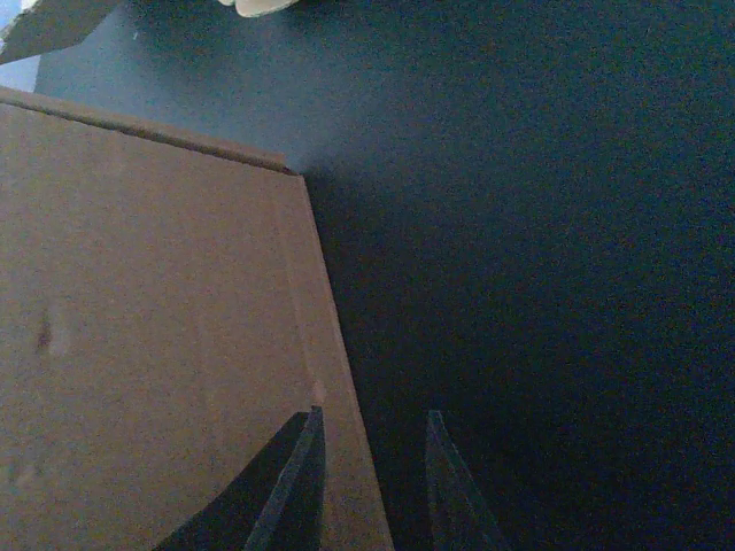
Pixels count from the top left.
### Depth-wise, which is further back, the spot at pixel (91, 95) or the spot at pixel (20, 167)? Format: JSON
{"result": "spot at pixel (91, 95)"}

### Between the spot at pixel (141, 280) and the spot at pixel (505, 23), how far is it in centimeters? Format: JSON
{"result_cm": 9.4}

### What's the camera depth reading for the spot at pixel (611, 324) in centimeters? Format: JSON
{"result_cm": 7.9}

### Tell me how far into the scene the spot at pixel (505, 23) sits, measured from the camera. I need it in centimeters. Format: JSON
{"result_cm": 9.6}

### How far away does the spot at pixel (141, 280) sit from the point where this was shot in centimeters? Format: JSON
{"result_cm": 9.0}

### What's the camera depth reading for the spot at pixel (578, 332) in centimeters? Format: JSON
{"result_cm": 8.3}

